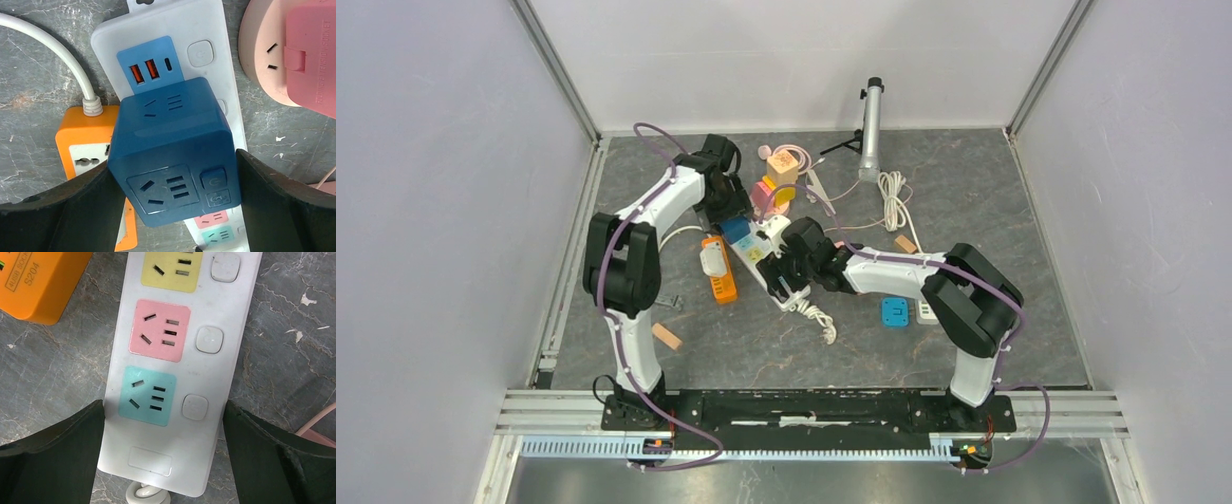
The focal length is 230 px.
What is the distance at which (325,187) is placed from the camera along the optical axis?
266mm

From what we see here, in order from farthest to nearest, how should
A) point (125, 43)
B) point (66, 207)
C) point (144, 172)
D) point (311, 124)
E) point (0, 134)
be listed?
point (311, 124) > point (0, 134) > point (125, 43) > point (144, 172) > point (66, 207)

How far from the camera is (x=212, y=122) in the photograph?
0.104 meters

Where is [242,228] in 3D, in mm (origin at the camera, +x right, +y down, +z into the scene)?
(86, 119, 254)

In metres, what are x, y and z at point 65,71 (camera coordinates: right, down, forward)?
(-0.073, -0.039, 0.168)

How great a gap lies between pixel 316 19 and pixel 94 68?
0.143m

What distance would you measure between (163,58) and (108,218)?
0.301ft

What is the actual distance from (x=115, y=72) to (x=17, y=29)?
65mm

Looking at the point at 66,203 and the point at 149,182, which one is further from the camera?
the point at 149,182

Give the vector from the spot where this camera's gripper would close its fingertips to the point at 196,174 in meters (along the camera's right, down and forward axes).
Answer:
(0.005, 0.005, -0.037)

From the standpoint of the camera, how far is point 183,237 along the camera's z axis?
0.305 metres

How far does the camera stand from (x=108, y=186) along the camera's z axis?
10.8cm

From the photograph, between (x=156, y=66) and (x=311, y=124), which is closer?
(x=156, y=66)

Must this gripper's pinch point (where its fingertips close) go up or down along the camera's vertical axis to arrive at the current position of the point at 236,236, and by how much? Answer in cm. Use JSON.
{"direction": "down", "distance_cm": 11.1}

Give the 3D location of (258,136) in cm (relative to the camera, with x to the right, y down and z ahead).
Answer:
(9.1, 1.0, 22.3)

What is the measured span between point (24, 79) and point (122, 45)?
85mm

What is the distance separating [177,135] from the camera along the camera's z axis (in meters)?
0.105

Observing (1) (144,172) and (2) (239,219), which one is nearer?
(1) (144,172)

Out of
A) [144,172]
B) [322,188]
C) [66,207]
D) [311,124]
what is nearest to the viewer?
[66,207]

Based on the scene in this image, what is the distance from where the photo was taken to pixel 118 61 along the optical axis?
0.137 m

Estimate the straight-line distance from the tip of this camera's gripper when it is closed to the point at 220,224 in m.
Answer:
0.140

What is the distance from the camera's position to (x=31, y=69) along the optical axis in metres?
0.164

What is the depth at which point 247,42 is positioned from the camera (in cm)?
15.2

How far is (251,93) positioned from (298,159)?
4.52 inches

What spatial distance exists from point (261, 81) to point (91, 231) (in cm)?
13.8

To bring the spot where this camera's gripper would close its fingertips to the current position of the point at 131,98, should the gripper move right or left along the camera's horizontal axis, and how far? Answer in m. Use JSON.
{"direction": "left", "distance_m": 0.032}

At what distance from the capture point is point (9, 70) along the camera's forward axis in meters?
0.163
